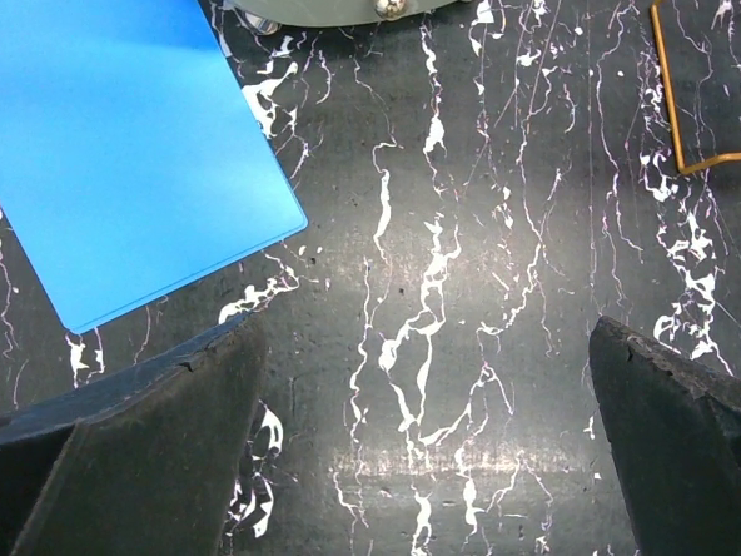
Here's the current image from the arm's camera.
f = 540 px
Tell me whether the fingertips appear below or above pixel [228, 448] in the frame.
Above.

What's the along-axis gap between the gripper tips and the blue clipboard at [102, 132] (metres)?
~0.198 metres.

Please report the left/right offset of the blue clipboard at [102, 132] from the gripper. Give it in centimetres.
Left 20.9 centimetres.

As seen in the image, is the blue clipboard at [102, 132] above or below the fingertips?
Above.

